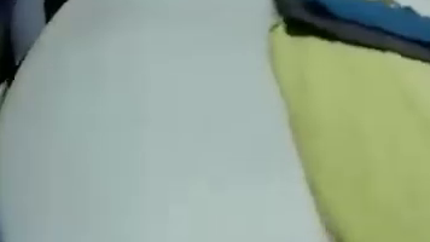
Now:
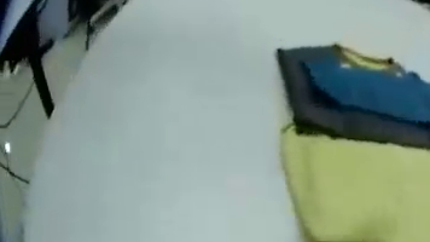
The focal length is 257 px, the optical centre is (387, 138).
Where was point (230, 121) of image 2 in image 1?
[203, 57]
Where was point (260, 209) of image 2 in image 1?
[240, 159]
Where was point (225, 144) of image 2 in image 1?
[195, 82]
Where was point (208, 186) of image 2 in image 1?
[170, 134]
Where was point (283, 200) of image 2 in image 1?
[272, 144]
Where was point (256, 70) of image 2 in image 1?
[238, 8]
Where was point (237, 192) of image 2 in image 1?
[208, 138]
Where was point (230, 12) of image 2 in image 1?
out of view
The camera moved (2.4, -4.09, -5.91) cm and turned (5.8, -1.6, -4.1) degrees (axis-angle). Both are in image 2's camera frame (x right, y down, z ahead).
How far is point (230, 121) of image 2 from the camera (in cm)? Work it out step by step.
Match in image 1: (203, 57)
Lens distortion: too large to triangulate
Depth: about 22.9 cm
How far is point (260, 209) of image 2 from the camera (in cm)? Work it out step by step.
Match in image 1: (240, 159)
Lens distortion: too large to triangulate
Depth: about 19.3 cm
